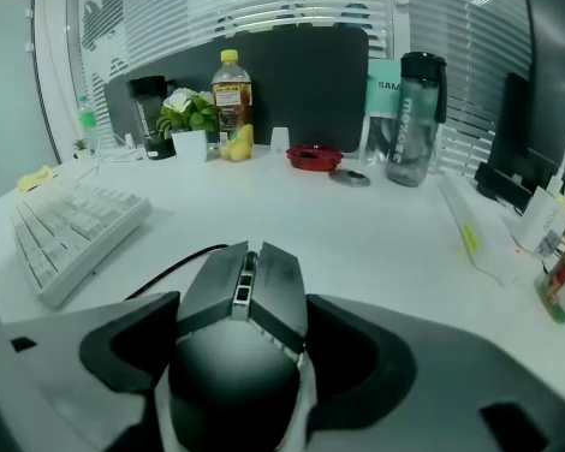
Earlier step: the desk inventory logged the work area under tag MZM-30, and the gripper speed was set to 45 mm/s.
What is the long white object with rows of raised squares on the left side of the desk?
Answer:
It is a computer keyboard.
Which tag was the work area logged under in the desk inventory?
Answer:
The work area was logged under tag MZM-30.
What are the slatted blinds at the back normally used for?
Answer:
Blocking light and giving privacy
Need depth of the grey angular plastic mouse at (239, 346) from the camera.
Answer:
That's 7.4cm.
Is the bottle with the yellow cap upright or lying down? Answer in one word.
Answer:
Upright
